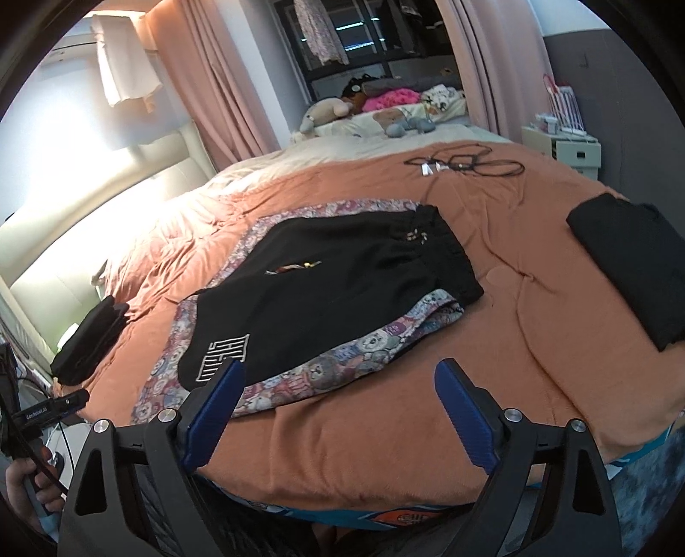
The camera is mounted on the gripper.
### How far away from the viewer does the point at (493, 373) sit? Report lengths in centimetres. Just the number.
18.9

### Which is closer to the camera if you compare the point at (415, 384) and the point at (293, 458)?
point at (293, 458)

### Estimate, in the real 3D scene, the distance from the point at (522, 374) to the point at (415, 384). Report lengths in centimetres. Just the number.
9.4

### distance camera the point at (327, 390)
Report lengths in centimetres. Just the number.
20.9

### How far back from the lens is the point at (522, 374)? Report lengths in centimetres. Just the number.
17.7

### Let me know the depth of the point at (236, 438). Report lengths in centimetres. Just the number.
19.5

